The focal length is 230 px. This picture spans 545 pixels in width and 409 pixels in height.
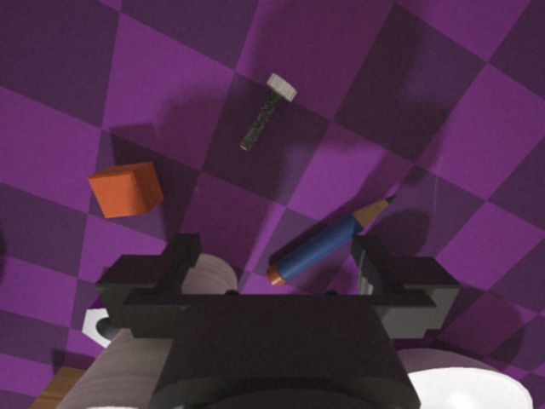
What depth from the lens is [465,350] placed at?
0.638 ft

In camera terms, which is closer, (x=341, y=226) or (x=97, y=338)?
(x=341, y=226)

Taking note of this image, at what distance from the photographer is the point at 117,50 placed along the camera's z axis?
0.107 meters

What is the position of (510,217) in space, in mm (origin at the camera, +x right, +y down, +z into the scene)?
(151, 8, 144)

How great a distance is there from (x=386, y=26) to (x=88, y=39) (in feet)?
0.453

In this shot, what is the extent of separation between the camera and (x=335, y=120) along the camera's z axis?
121 mm

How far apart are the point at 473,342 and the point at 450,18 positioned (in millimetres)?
236

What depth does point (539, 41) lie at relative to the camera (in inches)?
4.23

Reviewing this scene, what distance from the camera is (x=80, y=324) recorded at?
17.8 cm

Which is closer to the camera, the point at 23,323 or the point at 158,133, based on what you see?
the point at 158,133

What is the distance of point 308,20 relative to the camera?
10.4cm

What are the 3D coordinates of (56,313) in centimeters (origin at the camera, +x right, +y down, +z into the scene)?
(-16.5, 8.3, 17.3)

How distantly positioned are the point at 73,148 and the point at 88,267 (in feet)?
0.272

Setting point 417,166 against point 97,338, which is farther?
point 97,338

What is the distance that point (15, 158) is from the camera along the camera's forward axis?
4.99 inches

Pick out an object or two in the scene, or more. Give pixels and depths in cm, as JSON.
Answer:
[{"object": "block", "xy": [127, 189], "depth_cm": 11.1}, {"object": "marker", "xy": [324, 242], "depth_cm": 13.6}, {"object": "bowl", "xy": [461, 383], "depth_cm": 19.7}, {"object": "bolt", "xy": [278, 94], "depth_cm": 10.7}]

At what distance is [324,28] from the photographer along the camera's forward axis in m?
0.105

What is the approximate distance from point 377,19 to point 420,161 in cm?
7.5
